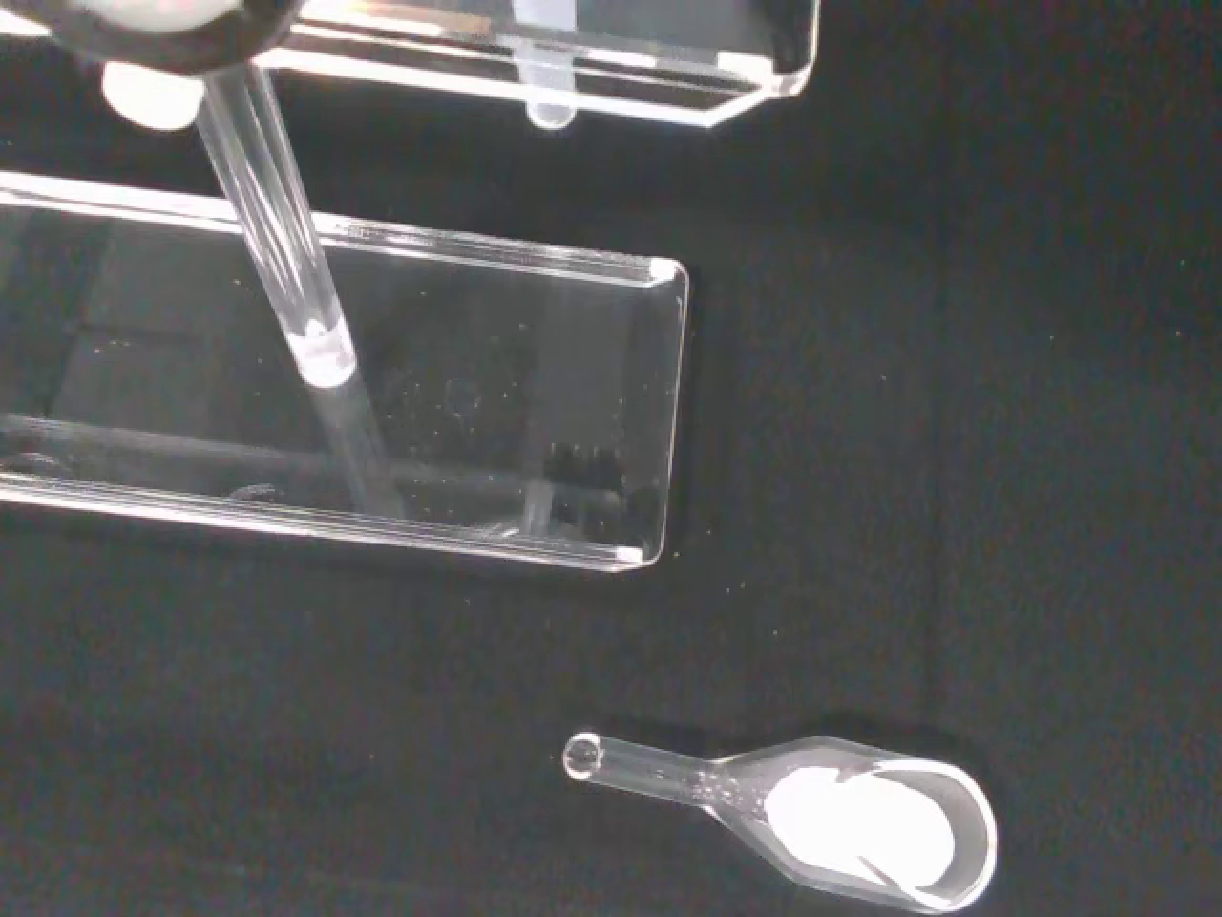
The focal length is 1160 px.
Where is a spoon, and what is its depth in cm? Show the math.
Position in the image: (841, 824)
Edges: (564, 756), (996, 852)
Size in pixels = sqrt((996 - 564)**2 + (852 - 756)**2) = 443 px
True size ~ 10.7 cm
Distance = focal length * true size / size in pixels = 1160 * 10.7 / 443 = 28.0 cm
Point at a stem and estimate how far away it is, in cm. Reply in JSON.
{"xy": [289, 268], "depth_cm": 27.1}
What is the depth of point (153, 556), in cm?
31.0
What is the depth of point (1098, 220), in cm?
37.2
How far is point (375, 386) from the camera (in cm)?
33.2
